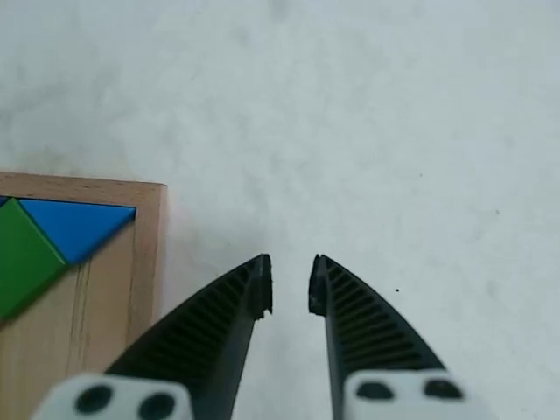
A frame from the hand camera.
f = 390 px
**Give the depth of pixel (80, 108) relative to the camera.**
Pixel (80, 108) sits about 16.6 cm away.

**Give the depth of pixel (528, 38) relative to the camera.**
Pixel (528, 38) sits about 16.4 cm away.

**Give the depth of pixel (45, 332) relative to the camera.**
Pixel (45, 332) sits about 16.0 cm away.

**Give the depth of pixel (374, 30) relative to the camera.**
Pixel (374, 30) sits about 16.6 cm away.

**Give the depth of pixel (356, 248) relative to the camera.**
Pixel (356, 248) sits about 16.2 cm away.

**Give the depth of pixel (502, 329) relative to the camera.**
Pixel (502, 329) sits about 15.8 cm away.

